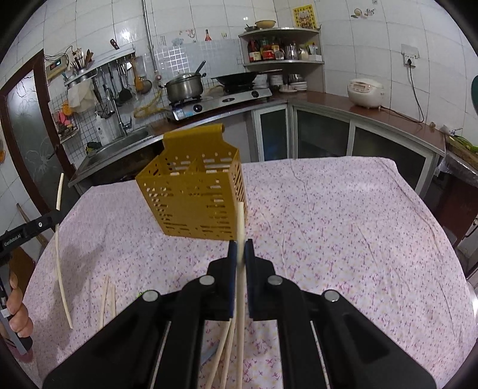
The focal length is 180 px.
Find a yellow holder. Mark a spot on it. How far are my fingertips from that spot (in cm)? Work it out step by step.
Where the fingertips would meet: at (241, 247), depth ≈ 12.9 cm
Yellow holder: at (191, 187), depth ≈ 23.9 cm
Forward = object depth - fingertip depth = 23.9 - 12.9 = 11.0 cm
Right of the fingertips ≈ -6.5 cm
Down from the fingertips ≈ -4.9 cm
Straight-line distance = √(forward² + right² + down²) = √(11.0² + (-6.5)² + (-4.9)²) = 13.7 cm
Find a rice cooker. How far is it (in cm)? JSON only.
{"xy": [366, 92], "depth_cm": 80.5}
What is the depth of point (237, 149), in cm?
27.1
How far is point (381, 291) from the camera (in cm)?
17.3
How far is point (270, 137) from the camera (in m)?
1.291
